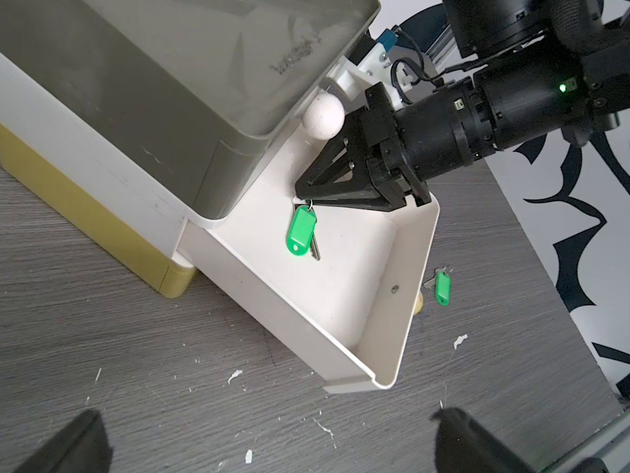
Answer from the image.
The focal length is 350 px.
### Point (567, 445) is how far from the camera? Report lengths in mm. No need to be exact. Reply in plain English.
I'd say 507 mm.

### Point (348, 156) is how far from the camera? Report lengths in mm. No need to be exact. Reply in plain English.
I'd say 284 mm.

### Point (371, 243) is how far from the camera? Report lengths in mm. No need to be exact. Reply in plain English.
I'd say 368 mm.

